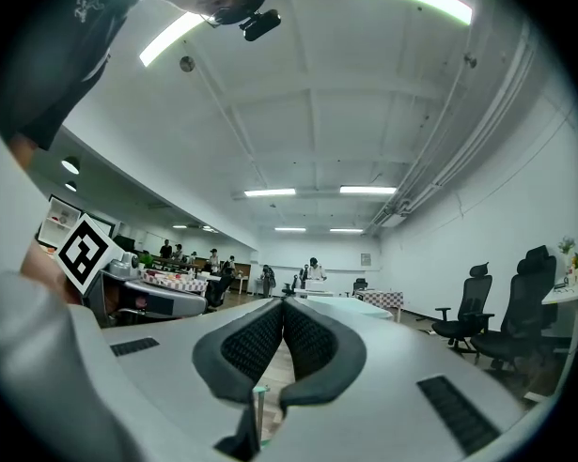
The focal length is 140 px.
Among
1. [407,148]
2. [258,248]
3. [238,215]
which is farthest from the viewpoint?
[258,248]

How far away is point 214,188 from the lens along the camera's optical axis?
364.3 centimetres

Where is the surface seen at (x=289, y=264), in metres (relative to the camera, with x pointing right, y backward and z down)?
(0.043, -6.149, 1.475)

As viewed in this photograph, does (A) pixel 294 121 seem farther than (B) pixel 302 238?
No

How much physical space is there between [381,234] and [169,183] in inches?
291.70

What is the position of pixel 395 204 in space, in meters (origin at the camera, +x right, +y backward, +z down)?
(3.131, -3.573, -0.772)

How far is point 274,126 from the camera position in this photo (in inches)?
94.21

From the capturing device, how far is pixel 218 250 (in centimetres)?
602.6

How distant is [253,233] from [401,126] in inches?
234.91

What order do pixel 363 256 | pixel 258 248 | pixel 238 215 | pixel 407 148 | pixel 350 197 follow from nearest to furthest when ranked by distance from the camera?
pixel 407 148
pixel 350 197
pixel 238 215
pixel 363 256
pixel 258 248

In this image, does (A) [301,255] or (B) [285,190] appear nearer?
(B) [285,190]

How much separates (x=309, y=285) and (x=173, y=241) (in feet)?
21.558

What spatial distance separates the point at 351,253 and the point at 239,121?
6067mm

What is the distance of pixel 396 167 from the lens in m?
2.850

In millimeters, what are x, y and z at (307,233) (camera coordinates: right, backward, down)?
(861, -6434, 108)

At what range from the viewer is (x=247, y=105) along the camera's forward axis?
6.503 ft

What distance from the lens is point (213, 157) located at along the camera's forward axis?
3.072m

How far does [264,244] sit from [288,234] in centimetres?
121.0

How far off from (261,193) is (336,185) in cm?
218.2

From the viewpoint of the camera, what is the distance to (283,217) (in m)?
5.555

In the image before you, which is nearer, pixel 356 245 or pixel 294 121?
pixel 294 121

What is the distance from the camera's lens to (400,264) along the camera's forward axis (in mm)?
3955

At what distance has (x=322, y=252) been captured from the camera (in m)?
6.091
